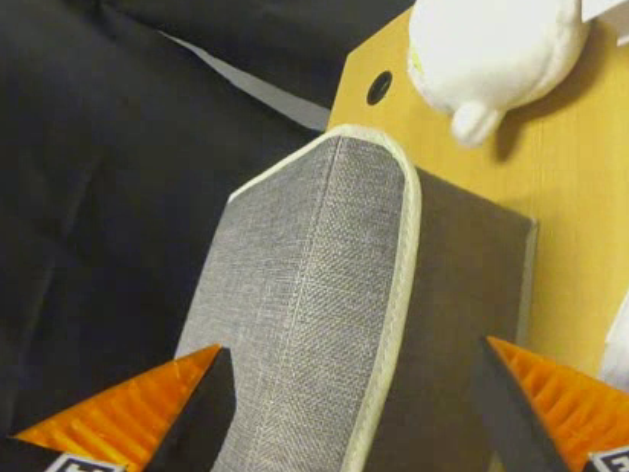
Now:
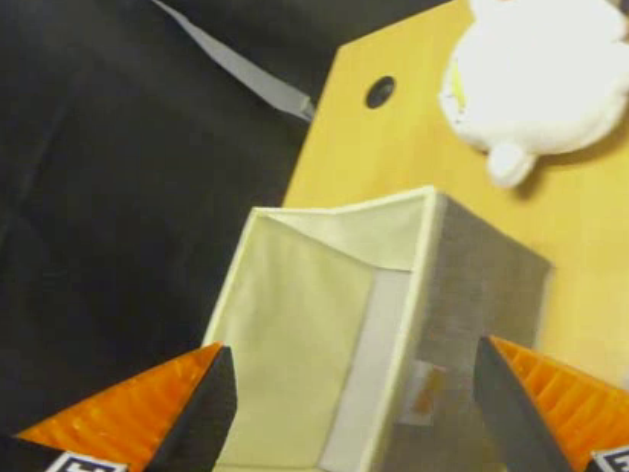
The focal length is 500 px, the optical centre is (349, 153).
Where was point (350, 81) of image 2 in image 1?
[355, 84]
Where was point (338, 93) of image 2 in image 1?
[346, 98]
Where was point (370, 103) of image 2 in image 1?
[371, 100]
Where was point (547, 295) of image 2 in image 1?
[530, 255]
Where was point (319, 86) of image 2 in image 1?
[333, 95]
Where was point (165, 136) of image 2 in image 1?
[199, 164]
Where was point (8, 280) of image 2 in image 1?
[59, 311]
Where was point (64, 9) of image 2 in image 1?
[88, 55]
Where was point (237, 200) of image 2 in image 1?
hidden
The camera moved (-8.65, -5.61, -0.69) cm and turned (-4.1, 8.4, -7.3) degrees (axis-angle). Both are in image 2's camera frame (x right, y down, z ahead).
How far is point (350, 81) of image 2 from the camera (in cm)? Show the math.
Match in image 1: (355, 84)
Lens distortion: too large to triangulate
Depth ≈ 79.2 cm
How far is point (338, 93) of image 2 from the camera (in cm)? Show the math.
Match in image 1: (346, 98)
Lens distortion: too large to triangulate
Depth ≈ 80.5 cm
